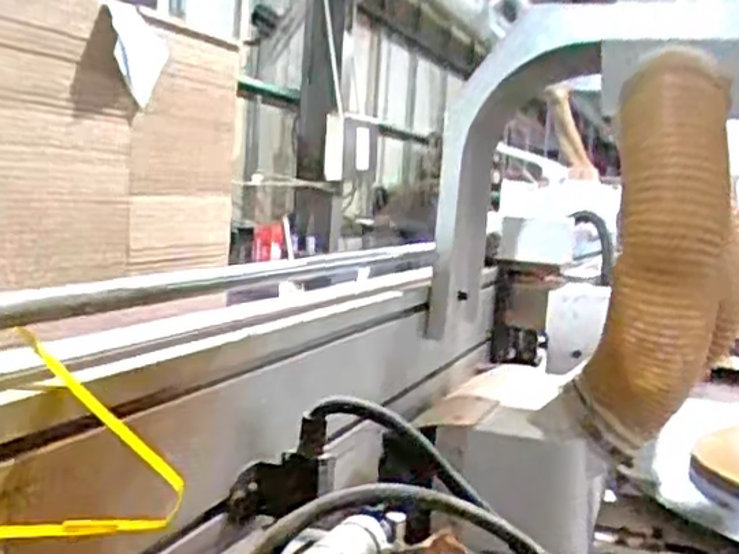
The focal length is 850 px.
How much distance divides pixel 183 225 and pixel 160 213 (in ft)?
0.376

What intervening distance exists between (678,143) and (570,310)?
54.4 cm

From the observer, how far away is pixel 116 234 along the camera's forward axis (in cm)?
200.5

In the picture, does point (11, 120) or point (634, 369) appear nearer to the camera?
point (634, 369)

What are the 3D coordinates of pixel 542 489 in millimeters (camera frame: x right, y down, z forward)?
(188, 230, 924)

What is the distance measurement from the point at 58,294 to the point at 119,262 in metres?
1.753

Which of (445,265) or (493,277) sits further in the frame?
(493,277)

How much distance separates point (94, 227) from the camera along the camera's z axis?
188.6cm

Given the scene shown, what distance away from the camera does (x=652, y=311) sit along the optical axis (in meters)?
0.897

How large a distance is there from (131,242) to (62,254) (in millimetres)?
205

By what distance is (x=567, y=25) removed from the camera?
996 millimetres

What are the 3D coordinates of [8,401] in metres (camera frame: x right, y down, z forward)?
(-0.168, 0.058, 0.393)

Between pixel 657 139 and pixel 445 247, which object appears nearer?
pixel 657 139

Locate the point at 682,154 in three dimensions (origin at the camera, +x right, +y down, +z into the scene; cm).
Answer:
(33.7, -13.2, 92.2)

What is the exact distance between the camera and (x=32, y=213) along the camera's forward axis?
1725 mm

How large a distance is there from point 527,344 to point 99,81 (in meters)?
0.995

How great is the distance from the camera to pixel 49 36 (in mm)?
1586

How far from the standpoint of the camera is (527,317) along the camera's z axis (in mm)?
1518

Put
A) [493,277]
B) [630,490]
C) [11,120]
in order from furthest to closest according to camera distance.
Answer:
[11,120]
[493,277]
[630,490]

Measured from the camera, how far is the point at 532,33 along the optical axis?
97.1 cm

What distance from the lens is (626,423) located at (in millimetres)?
925

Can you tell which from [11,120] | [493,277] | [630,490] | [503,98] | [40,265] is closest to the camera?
[503,98]

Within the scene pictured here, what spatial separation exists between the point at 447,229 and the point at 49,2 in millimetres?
970
